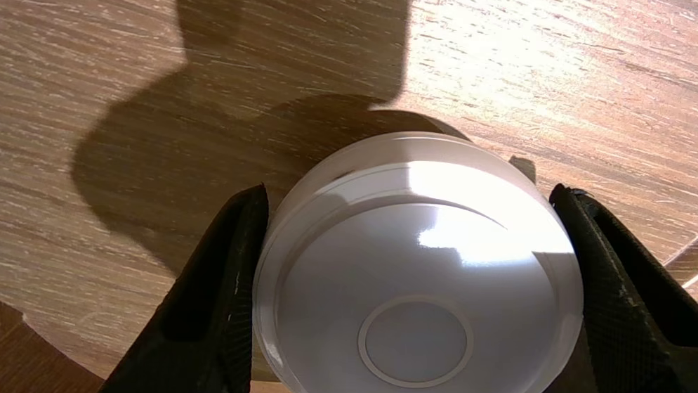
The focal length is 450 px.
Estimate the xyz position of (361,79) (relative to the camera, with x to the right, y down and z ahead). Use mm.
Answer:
(4, -37, 145)

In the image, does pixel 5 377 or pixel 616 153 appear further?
pixel 5 377

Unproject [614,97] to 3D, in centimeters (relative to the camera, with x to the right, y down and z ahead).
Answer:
(8.3, -3.1, 14.0)

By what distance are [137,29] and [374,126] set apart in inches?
3.11

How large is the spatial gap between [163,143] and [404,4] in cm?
9.2

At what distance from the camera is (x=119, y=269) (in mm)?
174

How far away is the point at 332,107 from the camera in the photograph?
5.89 inches

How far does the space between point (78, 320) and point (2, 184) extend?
2.40 inches

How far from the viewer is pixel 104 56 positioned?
0.474 feet

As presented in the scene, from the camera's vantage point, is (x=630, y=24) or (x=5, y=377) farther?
(x=5, y=377)

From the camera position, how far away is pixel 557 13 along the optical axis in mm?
132

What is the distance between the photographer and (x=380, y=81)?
144mm

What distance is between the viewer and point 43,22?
0.470ft

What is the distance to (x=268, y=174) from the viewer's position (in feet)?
0.53

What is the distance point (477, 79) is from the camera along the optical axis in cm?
14.1

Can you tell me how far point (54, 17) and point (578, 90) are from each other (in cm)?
16.4

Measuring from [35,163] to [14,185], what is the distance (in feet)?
0.04

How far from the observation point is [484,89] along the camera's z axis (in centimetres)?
14.2

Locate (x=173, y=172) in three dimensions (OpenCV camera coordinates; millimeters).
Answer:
(-62, -8, 162)

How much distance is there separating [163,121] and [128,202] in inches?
1.34

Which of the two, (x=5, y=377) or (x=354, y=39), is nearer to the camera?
(x=354, y=39)
